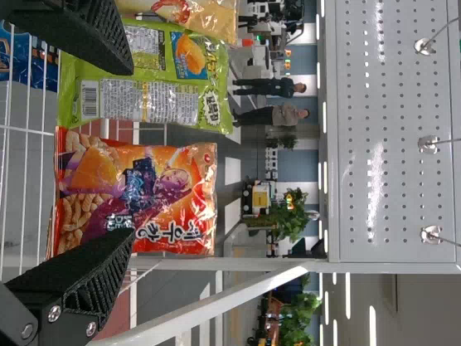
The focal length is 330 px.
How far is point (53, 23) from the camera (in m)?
0.10
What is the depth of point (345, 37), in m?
0.46
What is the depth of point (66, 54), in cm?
41.8
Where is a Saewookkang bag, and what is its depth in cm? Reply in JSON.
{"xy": [155, 191], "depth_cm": 43.0}
